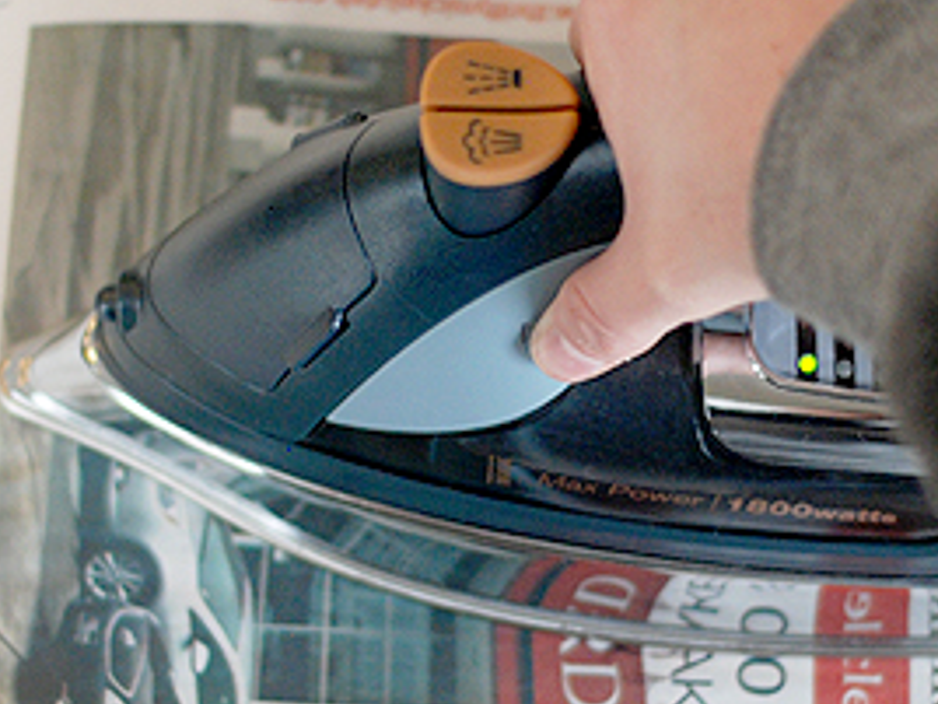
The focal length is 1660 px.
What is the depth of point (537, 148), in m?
0.28
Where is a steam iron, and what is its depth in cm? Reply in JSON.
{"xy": [715, 422], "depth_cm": 33.4}
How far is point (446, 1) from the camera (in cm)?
44.5
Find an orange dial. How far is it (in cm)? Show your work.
Pixel: (495, 113)
Edge pixels: (418, 103), (575, 124)
Size in the image = √((575 - 418)² + (124 - 103)²) = 158 px
Real size ≈ 2.6 cm
Distance from the camera = focal length × real size / size in the image = 1660 × 2.6 / 158 = 27.3 cm
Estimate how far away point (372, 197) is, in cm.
28.5
